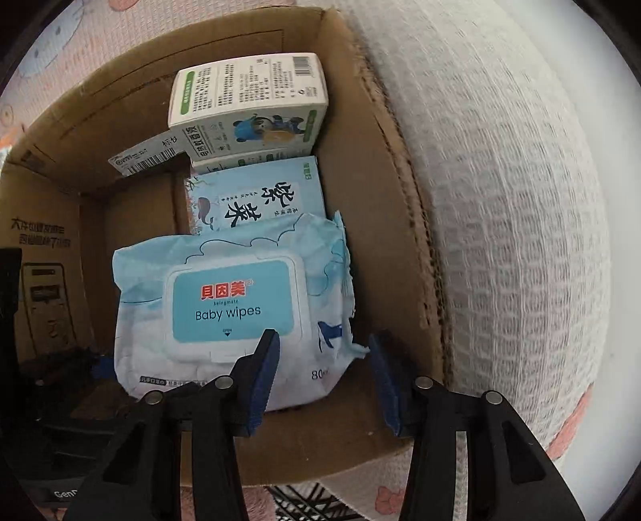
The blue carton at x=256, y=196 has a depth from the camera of 0.178 m.
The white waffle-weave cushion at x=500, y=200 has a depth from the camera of 0.069 m.
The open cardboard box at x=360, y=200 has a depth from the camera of 0.133 m.
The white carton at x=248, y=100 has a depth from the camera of 0.113 m.
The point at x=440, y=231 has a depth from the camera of 0.096 m.
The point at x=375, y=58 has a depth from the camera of 0.093 m.
